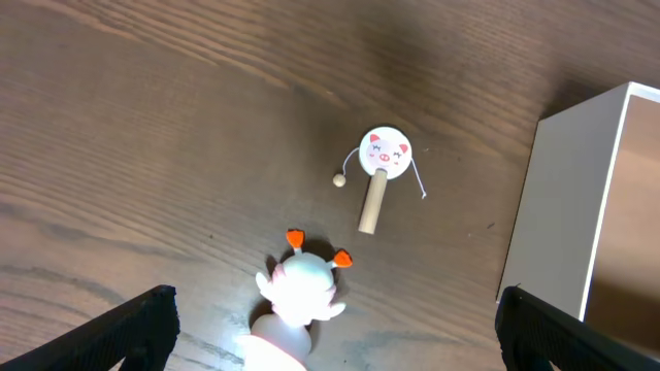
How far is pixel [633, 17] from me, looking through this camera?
Roughly 14.0 in

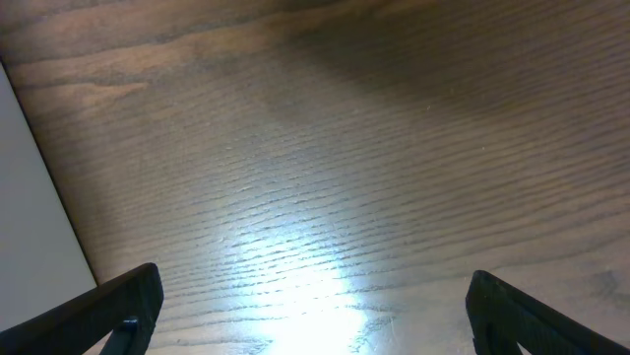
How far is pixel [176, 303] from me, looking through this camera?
Roughly 8.5 in

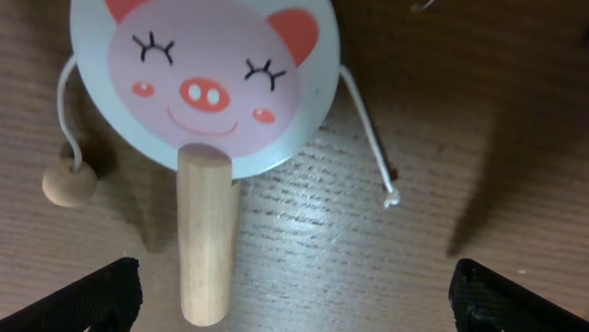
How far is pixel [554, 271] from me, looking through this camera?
Roughly 4.2 in

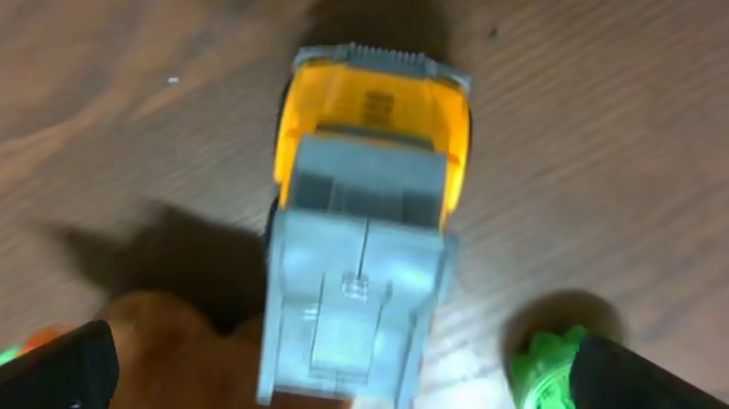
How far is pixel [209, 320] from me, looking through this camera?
Roughly 8.3 in

